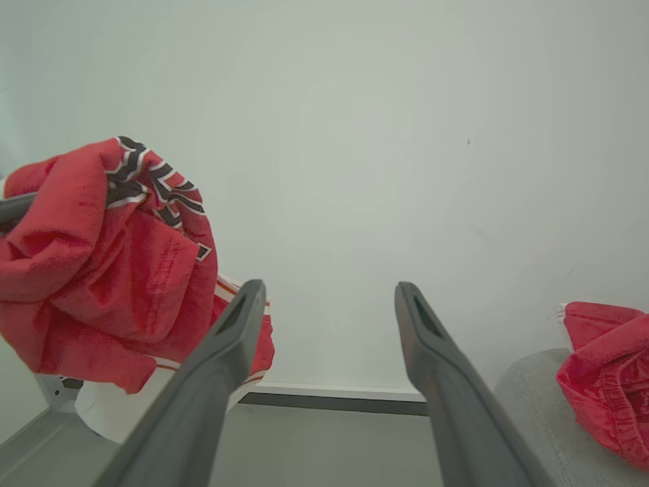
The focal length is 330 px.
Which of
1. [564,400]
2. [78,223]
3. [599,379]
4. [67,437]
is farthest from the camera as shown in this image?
[67,437]

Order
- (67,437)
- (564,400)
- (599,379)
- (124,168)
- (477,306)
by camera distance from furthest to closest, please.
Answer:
(67,437)
(477,306)
(564,400)
(599,379)
(124,168)

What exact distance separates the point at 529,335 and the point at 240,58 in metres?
0.758

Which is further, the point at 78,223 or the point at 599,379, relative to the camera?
the point at 599,379

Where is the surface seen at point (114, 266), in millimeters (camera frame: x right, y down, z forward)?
(-113, 12, 177)

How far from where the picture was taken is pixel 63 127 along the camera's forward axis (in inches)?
29.48

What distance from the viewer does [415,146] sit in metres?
0.582

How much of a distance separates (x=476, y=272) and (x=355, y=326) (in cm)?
27.2

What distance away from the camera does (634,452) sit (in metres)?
0.213

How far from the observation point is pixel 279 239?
0.691 m

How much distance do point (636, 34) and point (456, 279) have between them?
0.458 meters

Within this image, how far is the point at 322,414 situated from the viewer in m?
0.773

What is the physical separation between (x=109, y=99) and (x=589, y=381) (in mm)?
908

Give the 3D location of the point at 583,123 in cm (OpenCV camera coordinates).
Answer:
(40.9, -19.1, 51.1)

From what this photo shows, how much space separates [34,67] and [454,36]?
2.819 ft

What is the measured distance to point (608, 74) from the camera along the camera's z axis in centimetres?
48.6

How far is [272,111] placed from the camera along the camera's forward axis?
62.7 centimetres

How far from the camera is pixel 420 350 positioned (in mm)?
81

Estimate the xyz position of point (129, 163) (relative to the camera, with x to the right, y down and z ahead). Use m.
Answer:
(-0.105, -0.043, 0.181)

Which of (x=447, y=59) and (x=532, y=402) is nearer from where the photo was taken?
(x=532, y=402)

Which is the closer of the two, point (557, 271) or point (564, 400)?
point (564, 400)

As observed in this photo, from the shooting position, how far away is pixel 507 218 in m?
0.575

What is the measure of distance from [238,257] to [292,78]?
369 mm
